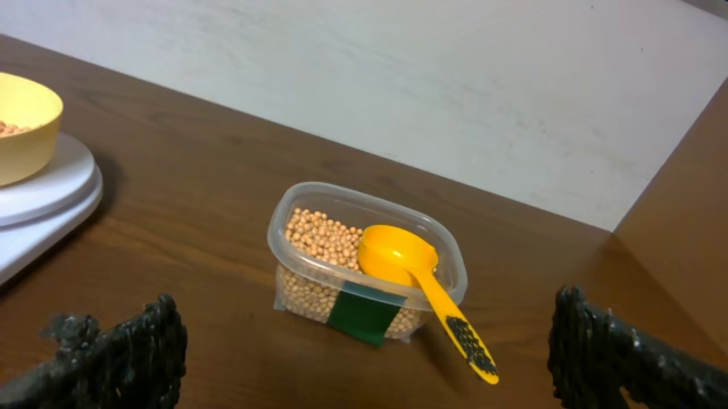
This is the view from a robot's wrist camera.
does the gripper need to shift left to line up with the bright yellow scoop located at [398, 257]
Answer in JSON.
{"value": false}

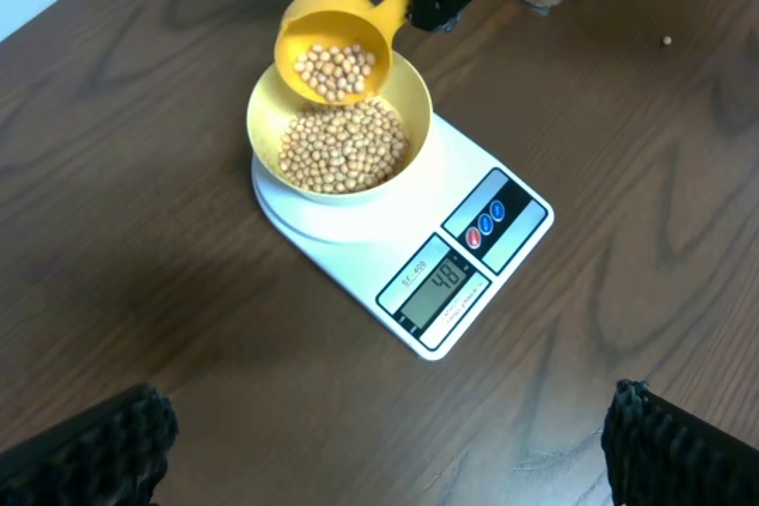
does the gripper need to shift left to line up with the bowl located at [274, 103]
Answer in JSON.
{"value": true}

